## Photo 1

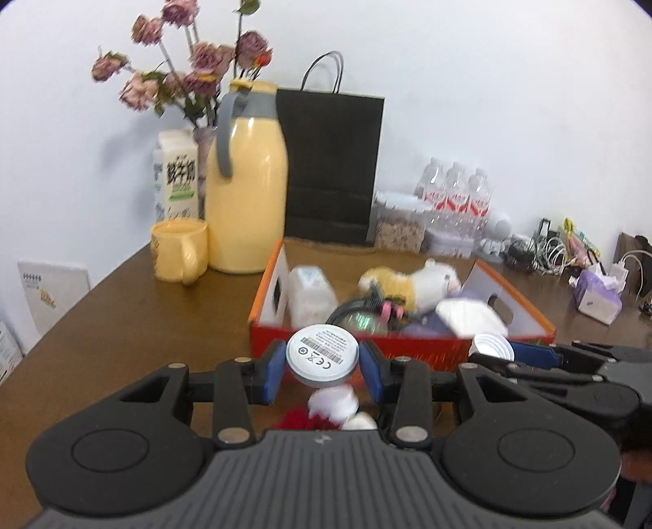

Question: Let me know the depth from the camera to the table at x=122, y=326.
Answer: It's 31.3cm away.

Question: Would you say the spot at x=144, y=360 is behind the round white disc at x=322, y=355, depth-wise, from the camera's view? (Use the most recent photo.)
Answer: Yes

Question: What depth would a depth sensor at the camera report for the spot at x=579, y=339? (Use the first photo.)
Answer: 37.5cm.

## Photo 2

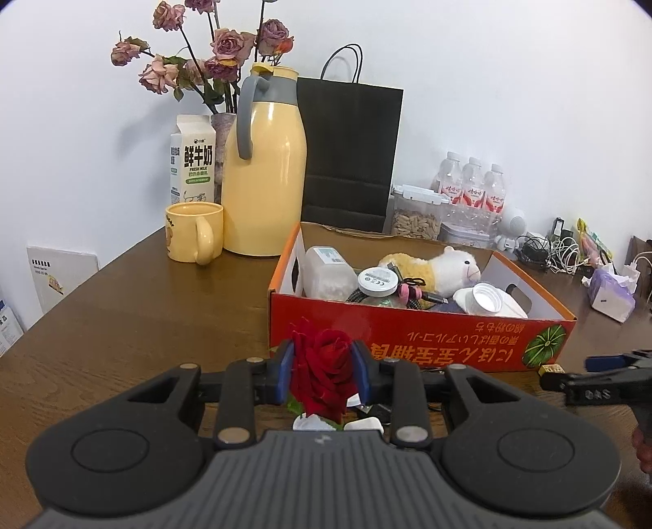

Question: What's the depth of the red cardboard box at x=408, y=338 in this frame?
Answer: 24.5cm from the camera.

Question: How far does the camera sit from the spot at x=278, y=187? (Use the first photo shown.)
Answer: 46.9cm.

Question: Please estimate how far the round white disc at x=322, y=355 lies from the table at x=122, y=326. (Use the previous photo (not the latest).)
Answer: I get 30.3cm.

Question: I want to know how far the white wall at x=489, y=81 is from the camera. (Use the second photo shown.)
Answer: 56.2cm, roughly.

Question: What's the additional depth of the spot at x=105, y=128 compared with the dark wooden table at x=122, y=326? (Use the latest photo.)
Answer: Estimated 33.4cm.

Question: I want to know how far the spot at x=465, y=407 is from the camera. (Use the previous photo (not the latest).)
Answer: That's 7.3cm.

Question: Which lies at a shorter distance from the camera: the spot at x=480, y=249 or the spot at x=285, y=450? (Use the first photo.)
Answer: Pretty sure it's the spot at x=285, y=450.

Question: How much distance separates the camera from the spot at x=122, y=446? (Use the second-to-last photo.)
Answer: Roughly 4.6cm from the viewpoint.

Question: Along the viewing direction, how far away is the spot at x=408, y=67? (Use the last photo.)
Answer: Somewhere near 56.4cm.

